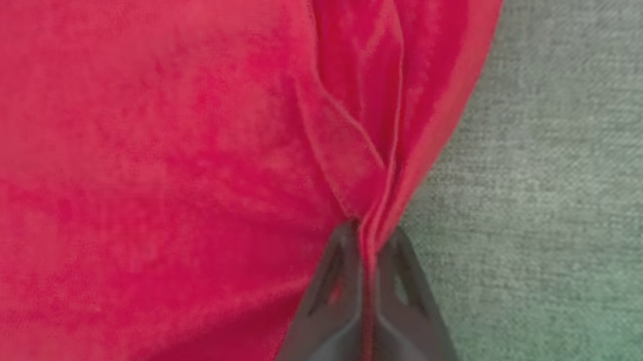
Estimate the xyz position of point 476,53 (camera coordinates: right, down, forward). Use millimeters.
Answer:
(28, -23, 90)

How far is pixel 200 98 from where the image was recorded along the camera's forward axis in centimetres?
10.2

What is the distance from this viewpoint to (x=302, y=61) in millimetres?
96

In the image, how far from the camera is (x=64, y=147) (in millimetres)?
108

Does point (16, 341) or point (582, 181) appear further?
point (16, 341)

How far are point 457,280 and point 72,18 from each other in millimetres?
94

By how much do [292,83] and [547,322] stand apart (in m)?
0.063

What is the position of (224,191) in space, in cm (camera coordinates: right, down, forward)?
(-1.8, 0.2, 10.0)

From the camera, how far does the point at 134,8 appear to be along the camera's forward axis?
0.106 meters

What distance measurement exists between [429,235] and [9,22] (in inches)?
3.91

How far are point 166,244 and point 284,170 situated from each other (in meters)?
0.028

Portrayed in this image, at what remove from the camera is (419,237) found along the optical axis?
0.307 ft

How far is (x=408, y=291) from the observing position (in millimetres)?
82

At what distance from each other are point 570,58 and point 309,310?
64mm

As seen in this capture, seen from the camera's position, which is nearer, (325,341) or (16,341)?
(325,341)

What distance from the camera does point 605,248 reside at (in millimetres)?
87

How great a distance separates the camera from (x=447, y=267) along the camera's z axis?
0.304 ft

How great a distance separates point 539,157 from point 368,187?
0.103ft

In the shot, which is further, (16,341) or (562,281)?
(16,341)

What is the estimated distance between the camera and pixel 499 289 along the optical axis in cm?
9.1

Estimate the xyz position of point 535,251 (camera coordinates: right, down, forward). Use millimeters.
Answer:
(38, 13, 89)
